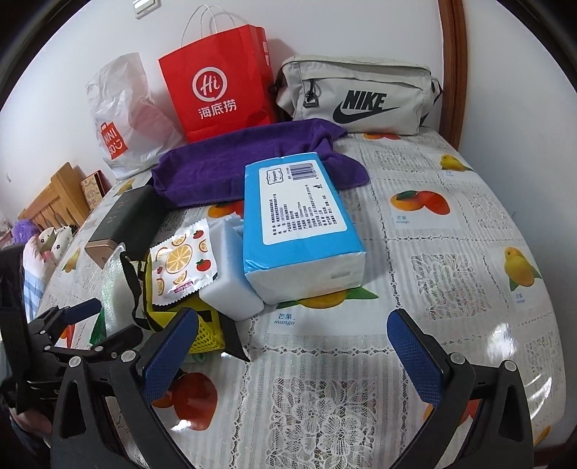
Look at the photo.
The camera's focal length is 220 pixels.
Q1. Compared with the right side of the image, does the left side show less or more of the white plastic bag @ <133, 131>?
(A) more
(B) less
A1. A

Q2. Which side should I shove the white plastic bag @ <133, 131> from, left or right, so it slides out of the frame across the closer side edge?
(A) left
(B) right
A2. B

